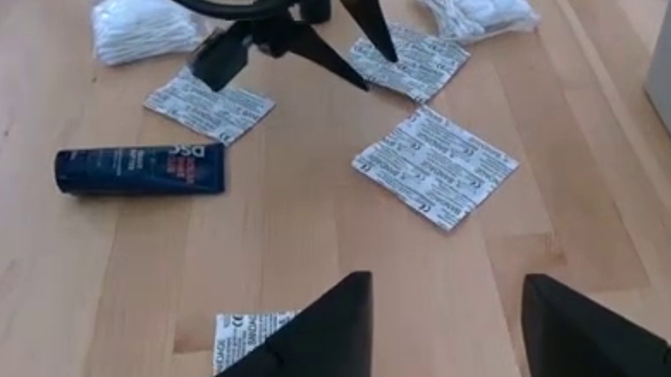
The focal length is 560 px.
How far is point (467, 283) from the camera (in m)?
0.337
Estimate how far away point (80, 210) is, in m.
0.366
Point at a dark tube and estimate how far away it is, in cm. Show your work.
Position in the image: (140, 169)
Endpoints: (139, 147), (141, 195)
Span in the image = sqrt((141 - 139)^2 + (195 - 147)^2) = 48 px
Real span ≈ 3.3 cm
Depth = focal length * real span / span in the image = 560 * 3.3 / 48 = 38.5 cm
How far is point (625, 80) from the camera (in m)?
0.460
